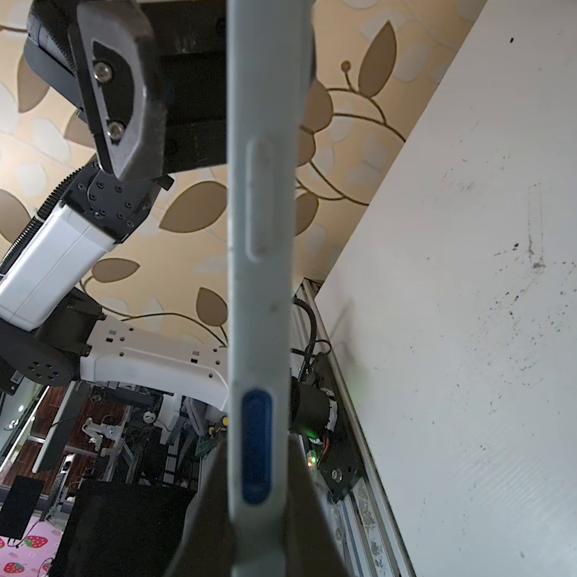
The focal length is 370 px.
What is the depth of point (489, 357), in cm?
33.2
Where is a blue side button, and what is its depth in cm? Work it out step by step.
Pixel: (256, 407)
Endpoints: (256, 389), (256, 504)
Span in the image = 504 - 389 = 115 px
Physical span: about 2.1 cm
Depth = focal length * physical span / span in the image = 370 * 2.1 / 115 = 6.8 cm
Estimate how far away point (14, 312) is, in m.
0.39
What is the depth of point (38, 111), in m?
0.63
